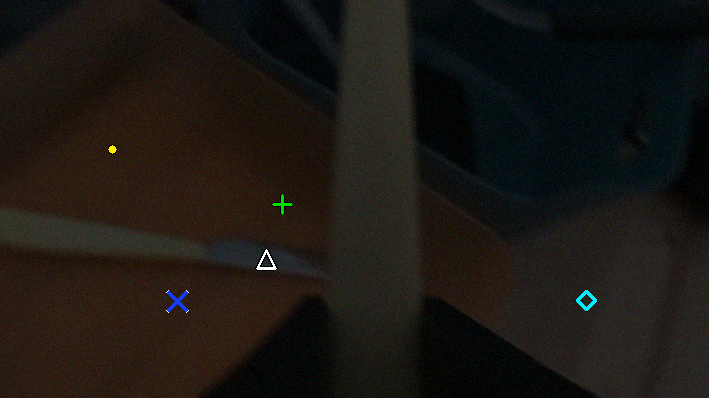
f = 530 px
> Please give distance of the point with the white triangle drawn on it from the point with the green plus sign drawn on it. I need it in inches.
1.5
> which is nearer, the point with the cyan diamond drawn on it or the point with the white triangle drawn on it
point with the white triangle drawn on it
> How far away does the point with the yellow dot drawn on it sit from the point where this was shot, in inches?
11.5
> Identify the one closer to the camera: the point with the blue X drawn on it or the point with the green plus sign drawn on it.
point with the blue X drawn on it
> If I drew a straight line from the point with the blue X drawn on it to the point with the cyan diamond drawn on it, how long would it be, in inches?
10.7
